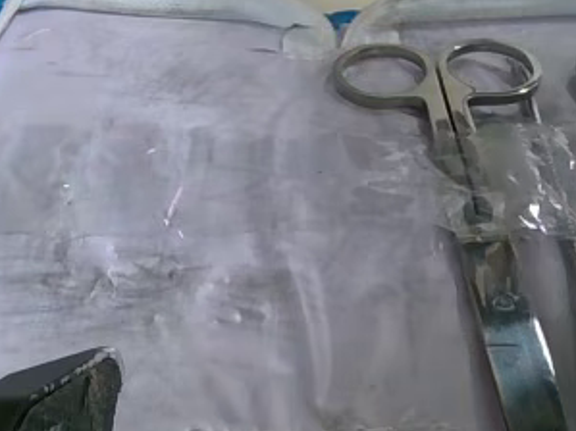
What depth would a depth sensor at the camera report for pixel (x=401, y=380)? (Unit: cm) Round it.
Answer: 11 centimetres
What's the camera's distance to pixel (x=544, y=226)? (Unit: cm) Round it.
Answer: 14 centimetres
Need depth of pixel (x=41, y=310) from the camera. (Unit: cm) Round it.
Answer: 13 centimetres
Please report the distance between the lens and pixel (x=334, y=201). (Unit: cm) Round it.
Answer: 15 centimetres
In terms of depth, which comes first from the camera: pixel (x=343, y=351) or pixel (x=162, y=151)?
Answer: Pixel (x=343, y=351)
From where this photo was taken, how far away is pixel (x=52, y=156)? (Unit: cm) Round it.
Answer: 16 centimetres
